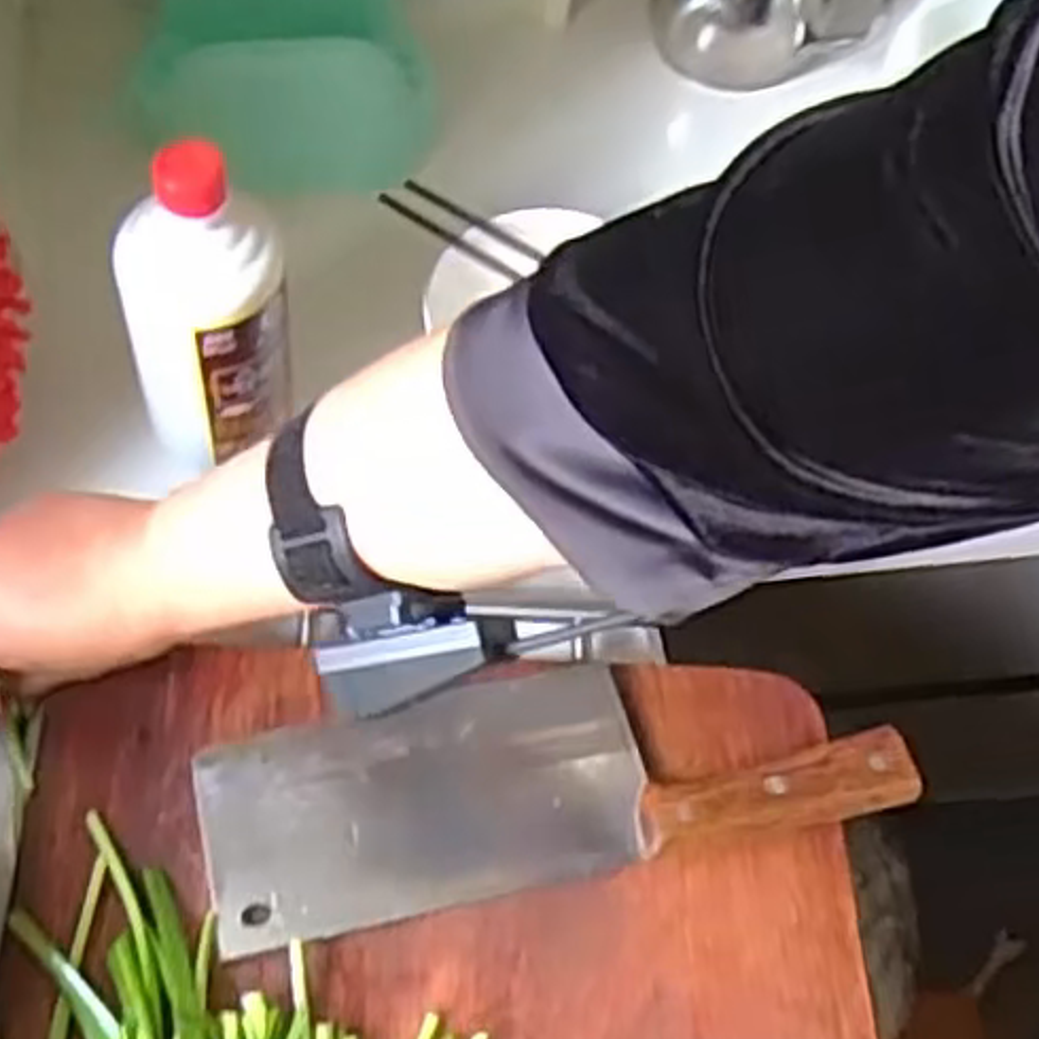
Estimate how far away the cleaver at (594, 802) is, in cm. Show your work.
Edges: (207, 889), (899, 732)
True size ~ 30.2 cm
Size in pixels = sqrt((899 - 207)**2 + (889 - 732)**2) = 710 px
Focal length ~ 1290 px
Depth = focal length * true size / size in pixels = 1290 * 30.2 / 710 = 54.9 cm
